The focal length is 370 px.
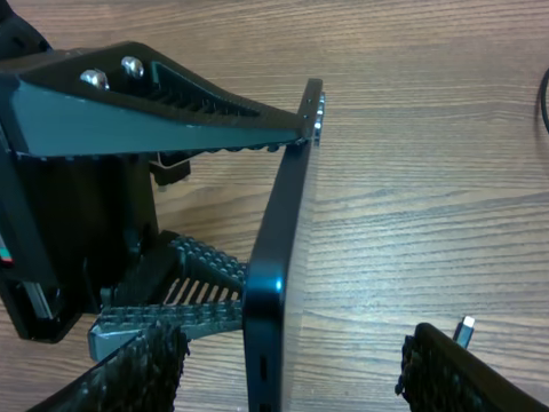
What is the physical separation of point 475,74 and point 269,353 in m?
0.426

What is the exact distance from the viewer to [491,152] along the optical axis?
1.186 ft

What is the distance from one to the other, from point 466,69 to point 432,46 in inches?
1.84

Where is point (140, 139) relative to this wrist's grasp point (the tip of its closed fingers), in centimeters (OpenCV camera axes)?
(-4.4, -5.3, 1.1)

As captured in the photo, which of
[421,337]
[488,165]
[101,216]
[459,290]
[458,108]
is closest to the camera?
[421,337]

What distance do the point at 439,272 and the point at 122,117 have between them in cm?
31.2

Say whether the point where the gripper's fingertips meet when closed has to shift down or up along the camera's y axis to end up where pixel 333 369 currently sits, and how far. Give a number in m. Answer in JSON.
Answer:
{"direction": "down", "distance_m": 0.107}

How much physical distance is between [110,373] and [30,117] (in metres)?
0.070

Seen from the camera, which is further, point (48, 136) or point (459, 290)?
point (459, 290)

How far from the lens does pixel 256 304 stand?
6.9 cm

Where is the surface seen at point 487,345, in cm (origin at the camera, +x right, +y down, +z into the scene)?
(18.4, 12.0, 30.7)

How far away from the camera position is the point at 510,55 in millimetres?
394

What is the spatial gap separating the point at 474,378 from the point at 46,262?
0.410 feet

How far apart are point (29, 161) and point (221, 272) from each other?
9.2 centimetres

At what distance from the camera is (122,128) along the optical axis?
0.104 m

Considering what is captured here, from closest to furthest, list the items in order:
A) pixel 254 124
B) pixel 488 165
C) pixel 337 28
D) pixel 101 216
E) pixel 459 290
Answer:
pixel 254 124
pixel 101 216
pixel 459 290
pixel 488 165
pixel 337 28

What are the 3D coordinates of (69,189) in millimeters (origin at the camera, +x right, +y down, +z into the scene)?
(-67, -5, 127)

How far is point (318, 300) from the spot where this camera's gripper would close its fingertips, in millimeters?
253

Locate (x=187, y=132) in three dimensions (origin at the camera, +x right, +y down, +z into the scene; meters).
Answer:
(-0.024, -0.021, 0.106)

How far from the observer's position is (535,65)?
1.266ft

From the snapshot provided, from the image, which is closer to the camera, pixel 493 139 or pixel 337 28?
pixel 493 139

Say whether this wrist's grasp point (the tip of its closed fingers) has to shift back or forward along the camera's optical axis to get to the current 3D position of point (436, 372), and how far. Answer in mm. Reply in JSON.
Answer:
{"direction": "back", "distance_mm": 19}

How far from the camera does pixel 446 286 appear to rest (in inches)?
12.87

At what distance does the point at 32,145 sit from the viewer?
10.4cm

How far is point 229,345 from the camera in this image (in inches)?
13.29

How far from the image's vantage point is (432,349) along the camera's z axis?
78 mm

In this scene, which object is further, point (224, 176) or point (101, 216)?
point (224, 176)
